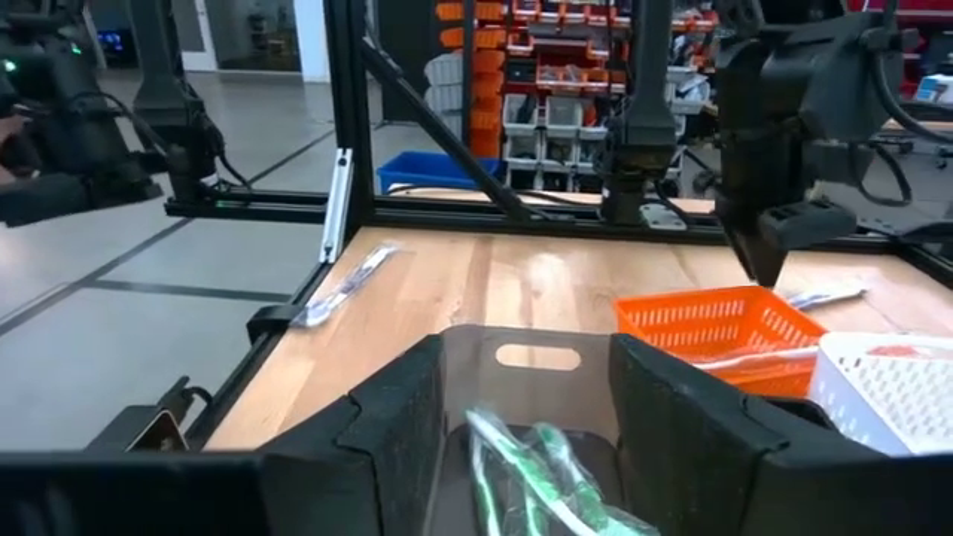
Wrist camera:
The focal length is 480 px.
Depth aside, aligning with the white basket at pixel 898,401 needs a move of 28.4 centimetres to the right and 14.8 centimetres down.
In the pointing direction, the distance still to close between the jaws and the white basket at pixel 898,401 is 18.6 centimetres.
